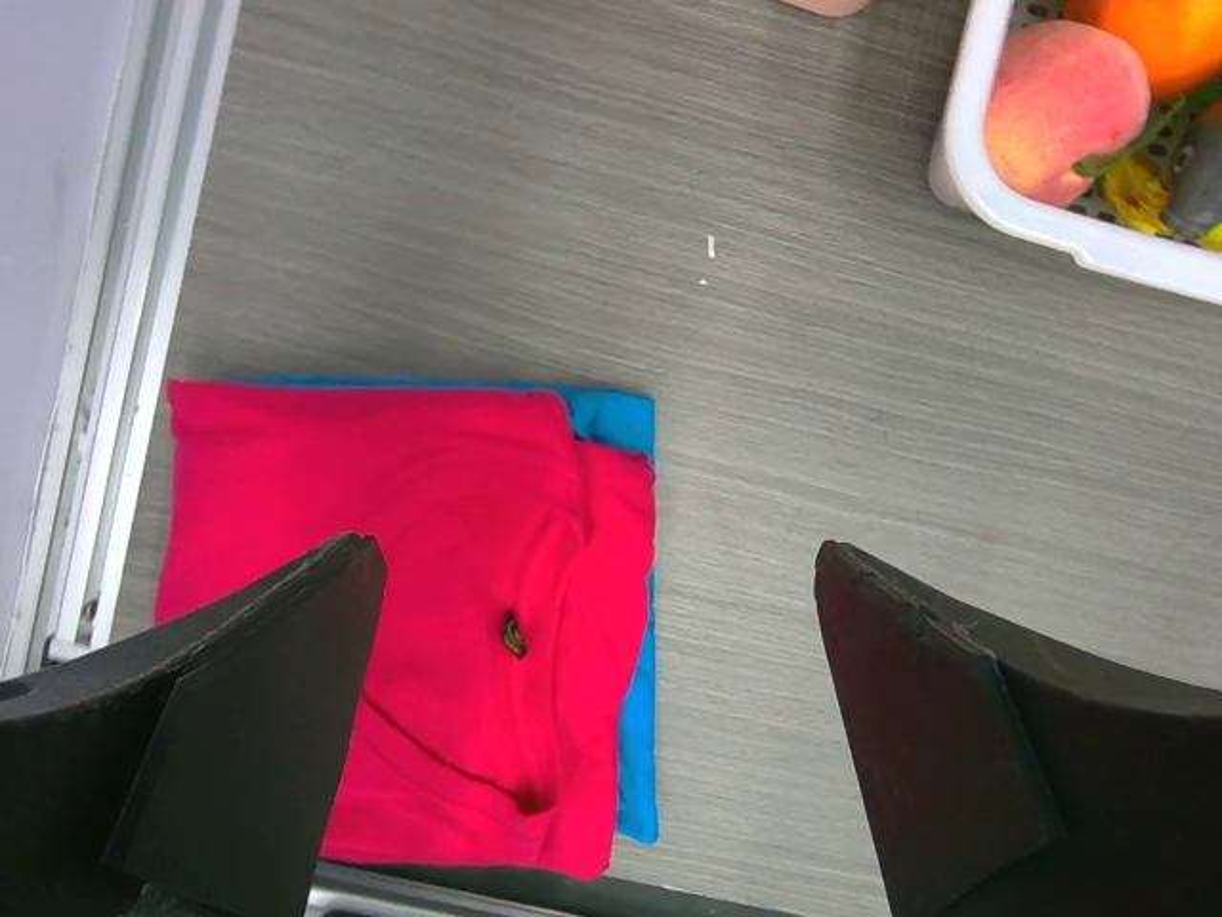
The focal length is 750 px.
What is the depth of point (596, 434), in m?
0.356
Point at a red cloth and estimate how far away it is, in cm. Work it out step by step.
Pixel: (482, 759)
Opposite edges: (387, 862), (416, 391)
Size in the image = sqrt((416 - 387)^2 + (862 - 391)^2) = 472 px
Real size ≈ 22.5 cm
Distance from the camera = focal length * real size / size in the image = 750 * 22.5 / 472 = 35.8 cm
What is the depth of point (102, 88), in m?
0.349
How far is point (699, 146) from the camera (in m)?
0.366
